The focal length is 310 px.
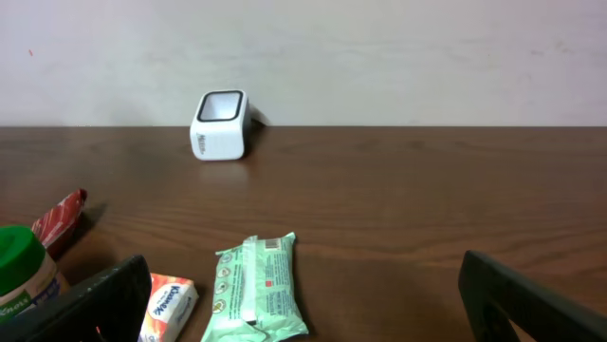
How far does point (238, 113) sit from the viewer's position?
19.37 inches

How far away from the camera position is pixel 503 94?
0.538 metres

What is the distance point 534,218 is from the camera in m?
0.351

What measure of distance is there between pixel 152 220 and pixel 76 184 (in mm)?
191

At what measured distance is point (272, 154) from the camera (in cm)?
52.4

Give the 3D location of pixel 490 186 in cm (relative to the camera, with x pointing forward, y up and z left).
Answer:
(40.8, -2.3, -25.4)

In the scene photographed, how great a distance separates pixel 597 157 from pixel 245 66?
0.581 m

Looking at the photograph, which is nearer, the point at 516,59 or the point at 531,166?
the point at 531,166

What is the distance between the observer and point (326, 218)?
0.376 meters

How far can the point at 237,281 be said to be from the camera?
26.4 centimetres

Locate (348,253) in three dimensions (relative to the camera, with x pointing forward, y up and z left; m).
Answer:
(0.325, -0.088, -0.050)

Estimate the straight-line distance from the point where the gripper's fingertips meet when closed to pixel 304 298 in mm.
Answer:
203

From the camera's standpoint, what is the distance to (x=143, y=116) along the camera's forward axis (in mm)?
660

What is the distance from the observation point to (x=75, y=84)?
644 millimetres

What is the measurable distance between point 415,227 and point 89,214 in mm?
421

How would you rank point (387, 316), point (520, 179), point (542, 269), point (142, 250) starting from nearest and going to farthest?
point (387, 316) → point (542, 269) → point (142, 250) → point (520, 179)

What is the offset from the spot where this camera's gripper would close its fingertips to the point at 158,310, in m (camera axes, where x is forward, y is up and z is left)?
(0.144, -0.075, 0.111)

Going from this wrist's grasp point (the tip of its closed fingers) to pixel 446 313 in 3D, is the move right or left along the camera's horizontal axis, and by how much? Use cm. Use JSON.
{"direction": "right", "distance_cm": 12.4}

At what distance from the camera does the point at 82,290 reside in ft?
0.235

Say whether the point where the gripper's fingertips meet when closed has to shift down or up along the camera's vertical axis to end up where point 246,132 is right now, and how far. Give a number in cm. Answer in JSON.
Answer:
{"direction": "up", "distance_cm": 9.8}

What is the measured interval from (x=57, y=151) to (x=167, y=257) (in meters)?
0.436

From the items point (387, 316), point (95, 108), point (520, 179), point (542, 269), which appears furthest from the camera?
point (95, 108)

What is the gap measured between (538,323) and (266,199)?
364 millimetres

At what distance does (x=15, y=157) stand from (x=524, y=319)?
78.7 cm

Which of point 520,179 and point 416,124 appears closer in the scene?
point 520,179

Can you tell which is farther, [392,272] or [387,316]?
[392,272]

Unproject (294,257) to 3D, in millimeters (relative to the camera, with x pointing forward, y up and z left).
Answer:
(325, -93, 7)
